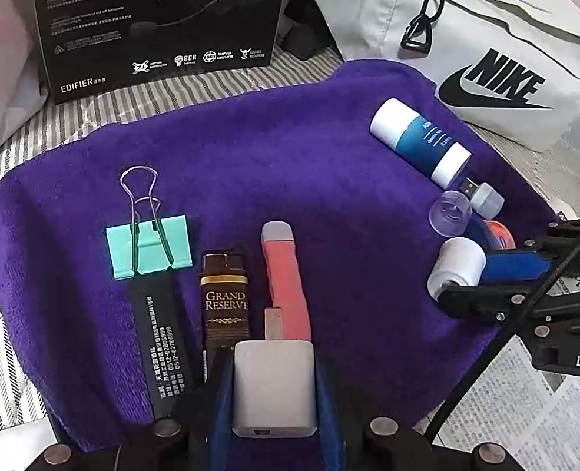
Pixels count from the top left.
Input: Along the viewing direction, how far away is the white charger at (274, 388)?
A. 100mm B. 36mm C. 60mm
Output: A
Input: Report the depth value at the pink pen at (286, 282).
A. 174mm B. 276mm
Output: A
Input: camera to point (374, 426) distance pls
A. 44mm B. 25mm C. 75mm D. 15mm
Output: C
